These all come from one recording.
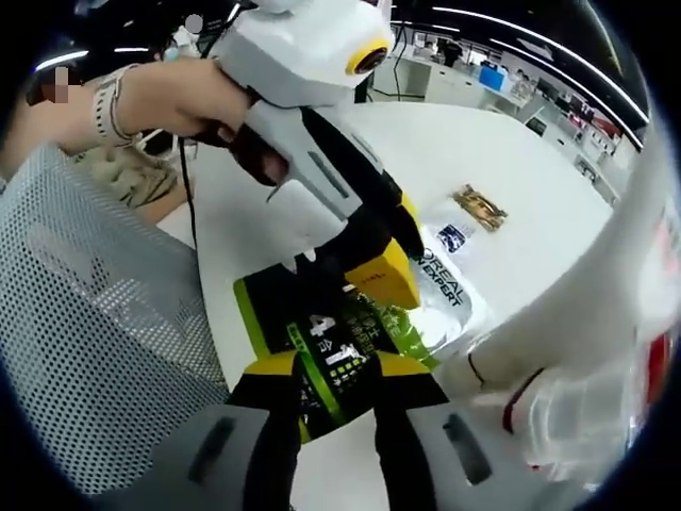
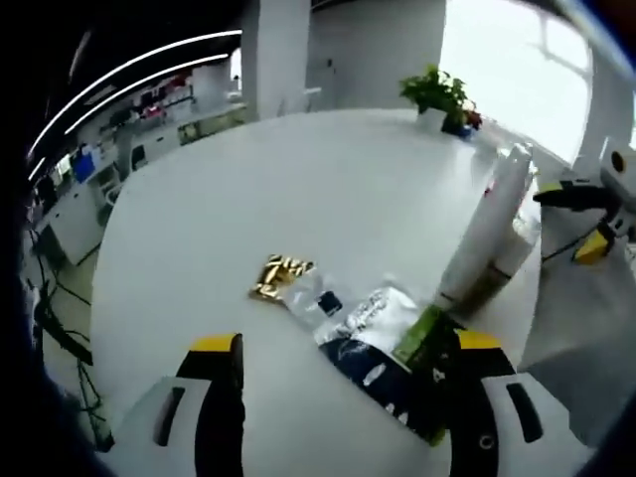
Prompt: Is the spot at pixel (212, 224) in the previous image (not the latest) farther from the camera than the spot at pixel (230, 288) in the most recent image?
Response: No

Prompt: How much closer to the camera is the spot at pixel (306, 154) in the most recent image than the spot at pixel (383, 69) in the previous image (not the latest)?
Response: 194.3 centimeters

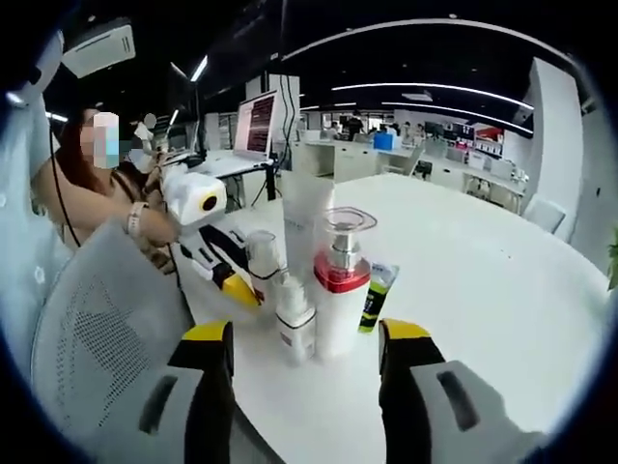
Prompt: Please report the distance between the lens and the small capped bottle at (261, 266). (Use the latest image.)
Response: 20.1 centimeters

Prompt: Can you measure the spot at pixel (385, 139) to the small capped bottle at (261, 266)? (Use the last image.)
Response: 299.0 centimeters

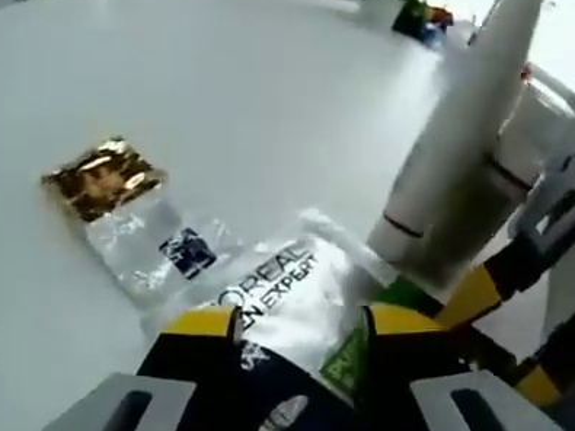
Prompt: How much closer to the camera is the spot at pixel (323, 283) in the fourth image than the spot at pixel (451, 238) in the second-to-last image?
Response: 27.0 centimeters

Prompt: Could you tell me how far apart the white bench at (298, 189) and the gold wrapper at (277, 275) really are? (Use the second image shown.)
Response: 19.3 centimeters

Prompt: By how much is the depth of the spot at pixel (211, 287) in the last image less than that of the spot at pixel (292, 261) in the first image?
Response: 2.6 centimeters

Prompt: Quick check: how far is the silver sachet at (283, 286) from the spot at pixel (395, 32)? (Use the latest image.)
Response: 107.5 centimeters

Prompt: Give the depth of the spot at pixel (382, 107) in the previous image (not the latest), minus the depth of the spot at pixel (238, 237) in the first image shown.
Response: 438.5 centimeters

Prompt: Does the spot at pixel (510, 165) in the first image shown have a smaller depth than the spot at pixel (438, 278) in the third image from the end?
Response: No

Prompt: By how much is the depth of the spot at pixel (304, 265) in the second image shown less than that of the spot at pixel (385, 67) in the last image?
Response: 23.3 centimeters

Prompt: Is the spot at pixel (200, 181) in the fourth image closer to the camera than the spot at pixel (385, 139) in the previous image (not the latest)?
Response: Yes

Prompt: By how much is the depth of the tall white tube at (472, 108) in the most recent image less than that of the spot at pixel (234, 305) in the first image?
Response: 4.2 centimeters

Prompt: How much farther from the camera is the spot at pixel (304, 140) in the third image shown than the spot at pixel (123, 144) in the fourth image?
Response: 334.3 centimeters

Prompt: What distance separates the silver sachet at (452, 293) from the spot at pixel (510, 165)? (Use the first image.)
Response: 32.4 centimeters

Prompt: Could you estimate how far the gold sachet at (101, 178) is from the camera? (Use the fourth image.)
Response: 15.9 centimeters

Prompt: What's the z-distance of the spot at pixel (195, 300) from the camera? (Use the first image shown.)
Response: 14.4 centimeters

